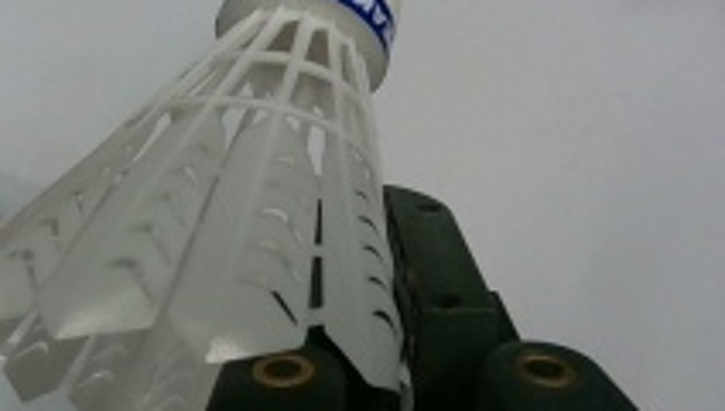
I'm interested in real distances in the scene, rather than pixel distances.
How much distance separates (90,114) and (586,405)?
1.118ft

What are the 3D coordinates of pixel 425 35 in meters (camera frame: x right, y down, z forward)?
(0.031, -0.086, 0.384)

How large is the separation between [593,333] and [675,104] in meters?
0.123

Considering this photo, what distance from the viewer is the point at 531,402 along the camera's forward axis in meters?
0.069

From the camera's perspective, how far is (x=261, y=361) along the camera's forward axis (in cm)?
7.6

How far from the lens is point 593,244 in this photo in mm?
350

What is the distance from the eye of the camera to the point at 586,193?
0.358m

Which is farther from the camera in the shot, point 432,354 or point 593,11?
point 593,11

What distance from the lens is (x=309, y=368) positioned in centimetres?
7.5

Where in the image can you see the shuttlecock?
(244, 210)

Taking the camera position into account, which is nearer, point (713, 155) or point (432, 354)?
point (432, 354)

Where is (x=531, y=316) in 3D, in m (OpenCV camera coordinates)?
(0.075, 0.050, 0.338)

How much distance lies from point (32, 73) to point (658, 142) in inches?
12.33

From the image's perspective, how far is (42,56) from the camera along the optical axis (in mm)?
375

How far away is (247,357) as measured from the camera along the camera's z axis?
7.8cm

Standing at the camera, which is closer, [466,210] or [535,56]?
[466,210]

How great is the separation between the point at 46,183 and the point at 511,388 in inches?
12.97

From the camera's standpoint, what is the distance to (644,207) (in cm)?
35.7
